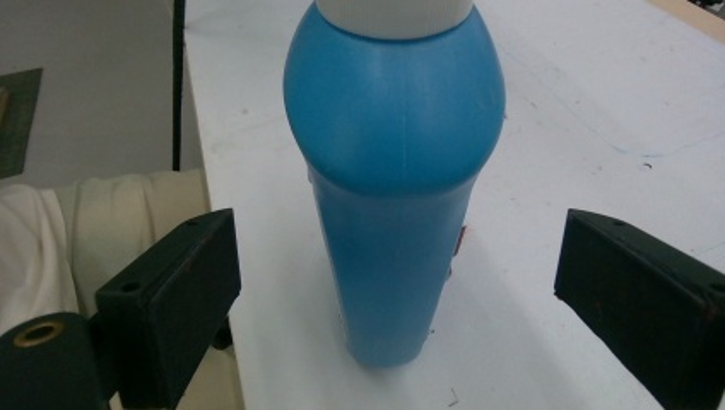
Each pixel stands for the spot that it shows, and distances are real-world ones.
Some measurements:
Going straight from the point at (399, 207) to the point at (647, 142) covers 30.5 centimetres.
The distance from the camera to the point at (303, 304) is 22.3 centimetres.
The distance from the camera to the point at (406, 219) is 8.3 centimetres.
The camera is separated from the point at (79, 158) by 110.0 centimetres.
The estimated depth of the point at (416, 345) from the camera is 17.0 centimetres.
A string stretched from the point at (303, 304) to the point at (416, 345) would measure 8.0 centimetres.
